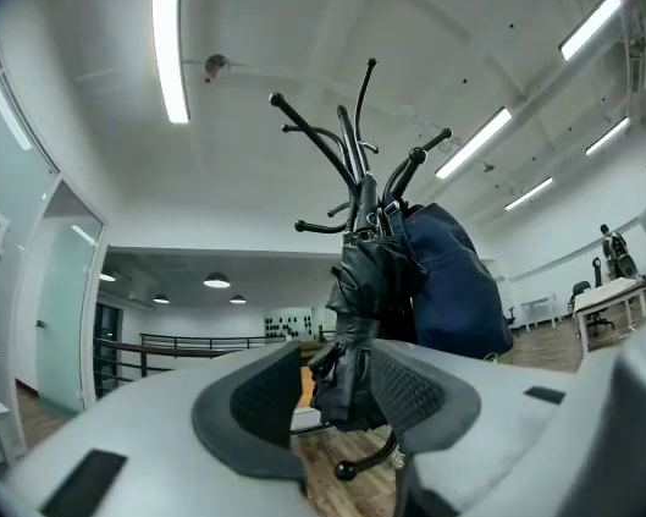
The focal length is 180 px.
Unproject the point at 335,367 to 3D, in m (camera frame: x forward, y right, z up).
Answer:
(0.172, 0.011, -0.110)

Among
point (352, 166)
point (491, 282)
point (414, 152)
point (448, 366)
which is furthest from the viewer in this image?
point (352, 166)

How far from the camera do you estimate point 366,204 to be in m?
0.259

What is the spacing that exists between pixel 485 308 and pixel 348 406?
0.154 meters

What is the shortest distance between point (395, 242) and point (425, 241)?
0.110ft

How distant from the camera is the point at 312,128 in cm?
25.9

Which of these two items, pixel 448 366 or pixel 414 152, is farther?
pixel 414 152

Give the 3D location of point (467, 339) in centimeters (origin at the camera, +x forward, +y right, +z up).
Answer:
(13.5, 13.1, -7.7)

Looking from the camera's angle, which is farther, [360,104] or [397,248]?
[360,104]

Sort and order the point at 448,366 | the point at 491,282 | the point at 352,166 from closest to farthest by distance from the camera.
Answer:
the point at 448,366, the point at 491,282, the point at 352,166

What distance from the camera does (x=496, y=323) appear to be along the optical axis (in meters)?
0.128

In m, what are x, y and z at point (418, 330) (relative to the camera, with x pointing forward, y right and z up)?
(0.172, 0.098, -0.076)

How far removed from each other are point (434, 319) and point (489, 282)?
66mm

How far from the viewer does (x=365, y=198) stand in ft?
0.878

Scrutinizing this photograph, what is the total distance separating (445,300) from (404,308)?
0.156 feet

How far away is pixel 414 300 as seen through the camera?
184mm

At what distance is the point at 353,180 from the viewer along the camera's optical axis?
29.6 cm

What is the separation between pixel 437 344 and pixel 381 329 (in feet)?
0.193

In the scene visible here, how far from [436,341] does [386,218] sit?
6.31 inches

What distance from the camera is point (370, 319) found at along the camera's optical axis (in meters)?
0.180

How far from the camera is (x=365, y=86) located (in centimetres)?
32.9

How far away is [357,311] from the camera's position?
18.3cm
